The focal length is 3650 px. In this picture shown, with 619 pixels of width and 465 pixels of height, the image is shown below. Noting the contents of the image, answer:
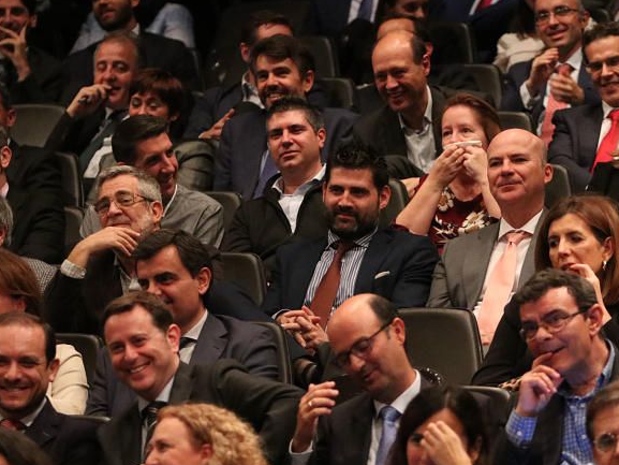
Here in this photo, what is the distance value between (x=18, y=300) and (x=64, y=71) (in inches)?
199

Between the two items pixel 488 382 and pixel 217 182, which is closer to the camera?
pixel 488 382

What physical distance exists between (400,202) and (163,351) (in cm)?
249

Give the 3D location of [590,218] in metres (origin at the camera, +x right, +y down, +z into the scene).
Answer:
(0.69, -0.03, 9.00)

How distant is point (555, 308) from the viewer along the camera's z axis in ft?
26.3

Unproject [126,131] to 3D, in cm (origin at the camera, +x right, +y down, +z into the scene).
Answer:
(-57, -31, 1128)

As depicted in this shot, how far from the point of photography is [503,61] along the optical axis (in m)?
13.6

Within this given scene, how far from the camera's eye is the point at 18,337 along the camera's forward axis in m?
8.55

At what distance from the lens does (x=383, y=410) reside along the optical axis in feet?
27.1

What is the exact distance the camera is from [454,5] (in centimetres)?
1454

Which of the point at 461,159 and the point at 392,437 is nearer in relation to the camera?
the point at 392,437

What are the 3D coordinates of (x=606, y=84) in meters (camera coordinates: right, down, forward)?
(0.94, -0.47, 11.52)

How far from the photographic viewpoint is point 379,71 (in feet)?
39.1

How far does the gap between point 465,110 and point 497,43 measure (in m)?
3.03

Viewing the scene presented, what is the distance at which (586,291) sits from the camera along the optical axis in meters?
8.07

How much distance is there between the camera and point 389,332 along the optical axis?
8305 millimetres

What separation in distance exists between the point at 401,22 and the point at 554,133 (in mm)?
1235

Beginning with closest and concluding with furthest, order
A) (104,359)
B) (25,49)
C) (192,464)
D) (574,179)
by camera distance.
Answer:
(192,464) < (104,359) < (574,179) < (25,49)

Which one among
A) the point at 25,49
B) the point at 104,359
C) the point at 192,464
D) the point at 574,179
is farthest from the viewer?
the point at 25,49

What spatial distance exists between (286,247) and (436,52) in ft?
10.5

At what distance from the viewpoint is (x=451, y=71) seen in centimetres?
1296

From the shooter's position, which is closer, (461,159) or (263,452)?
(263,452)

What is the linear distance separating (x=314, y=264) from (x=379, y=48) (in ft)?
6.35
